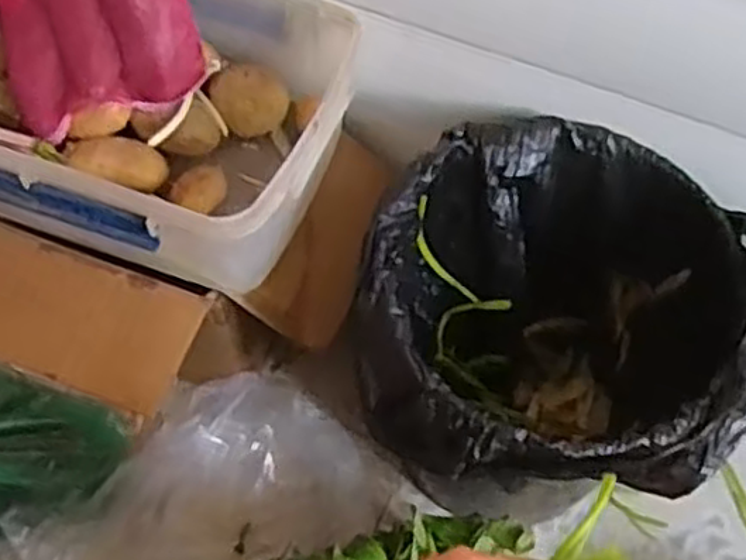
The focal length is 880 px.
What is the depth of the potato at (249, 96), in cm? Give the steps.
Edge pixels: (208, 97), (290, 97)
Physical size ~ 6.2 cm
Size in pixels = 290 - 208 = 82 px
Depth = focal length * physical size / size in pixels = 880 * 6.2 / 82 = 66.5 cm
